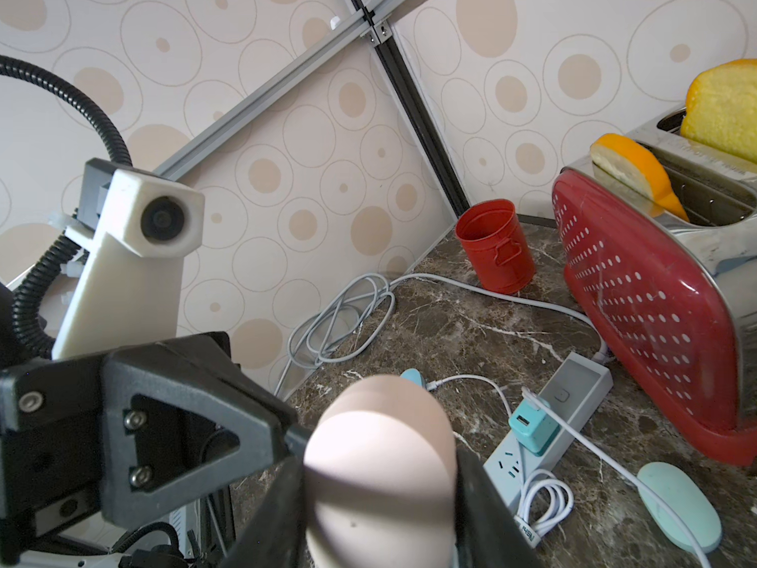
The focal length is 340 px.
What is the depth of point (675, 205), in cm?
25.6
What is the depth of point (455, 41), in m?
0.555
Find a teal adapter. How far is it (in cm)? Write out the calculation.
Position in the image: (534, 428)
Endpoints: (514, 412), (550, 442)
Size in pixels = √((550 − 514)² + (442 − 412)²) = 47 px
True size ≈ 4.5 cm
Depth = focal length × true size ÷ size in pixels = 340 × 4.5 ÷ 47 = 32.6 cm
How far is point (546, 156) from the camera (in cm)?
57.8
